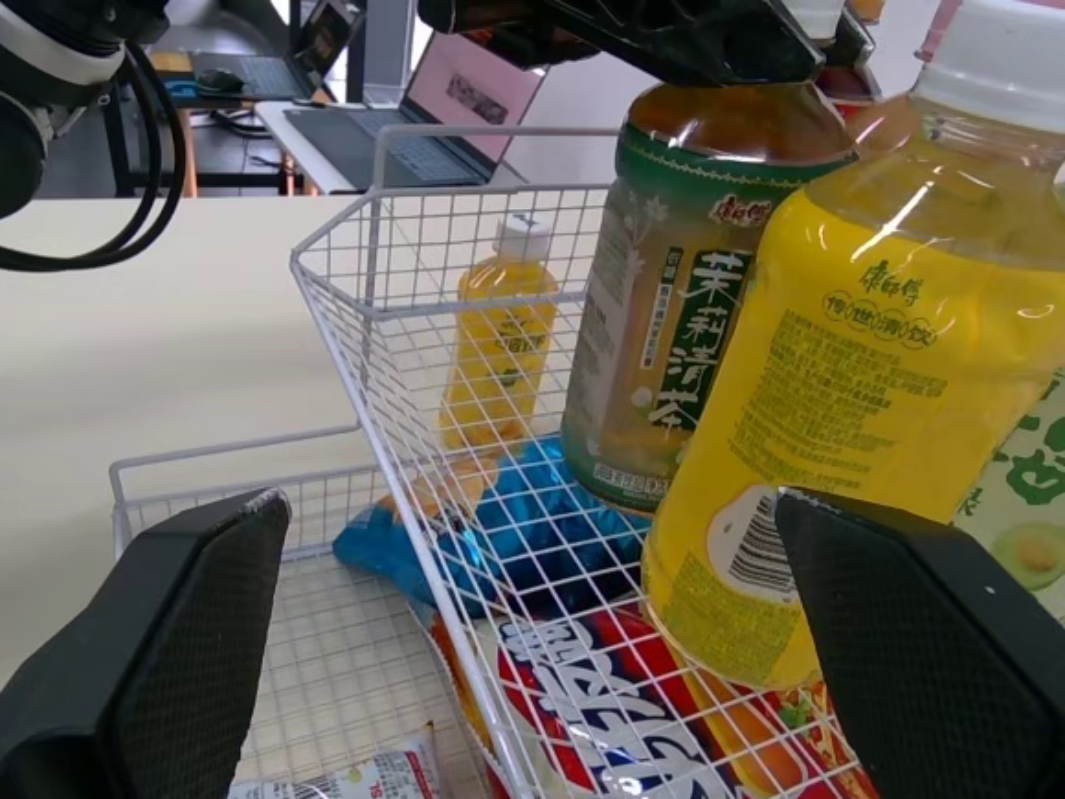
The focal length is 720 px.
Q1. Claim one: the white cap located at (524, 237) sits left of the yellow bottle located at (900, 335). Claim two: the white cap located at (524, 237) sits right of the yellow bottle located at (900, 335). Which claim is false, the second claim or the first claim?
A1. the second claim

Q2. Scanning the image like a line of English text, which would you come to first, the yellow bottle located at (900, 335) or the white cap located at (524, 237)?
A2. the white cap

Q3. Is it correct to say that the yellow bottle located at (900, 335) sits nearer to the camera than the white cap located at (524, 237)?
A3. yes

